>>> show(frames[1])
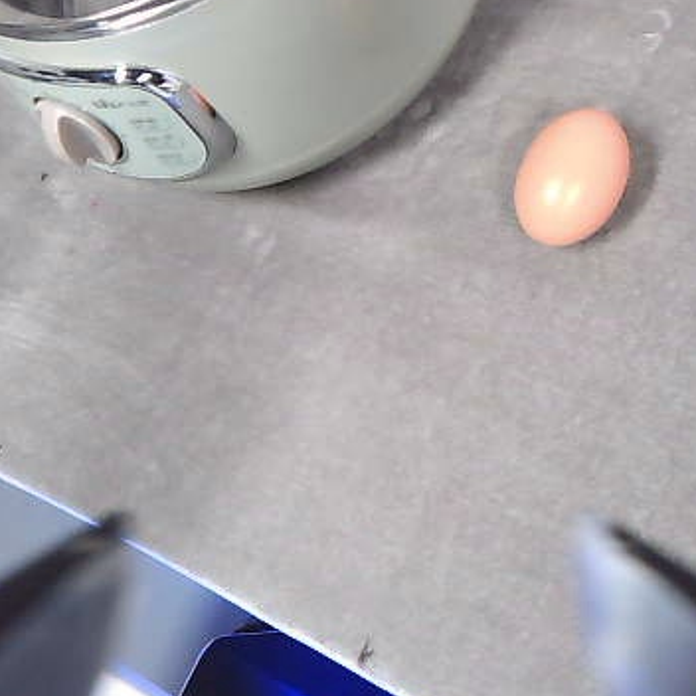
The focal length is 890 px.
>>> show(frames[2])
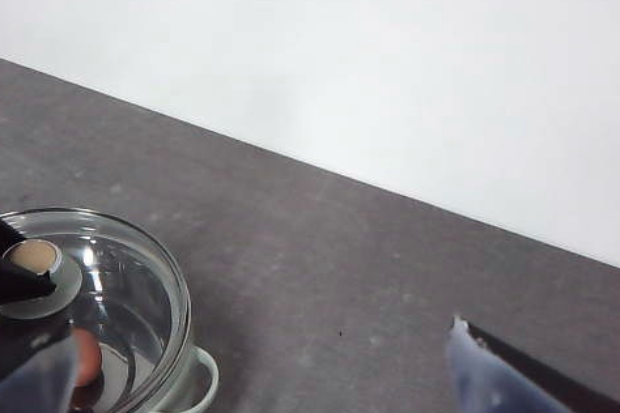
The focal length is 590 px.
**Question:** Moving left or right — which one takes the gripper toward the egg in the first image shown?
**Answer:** right

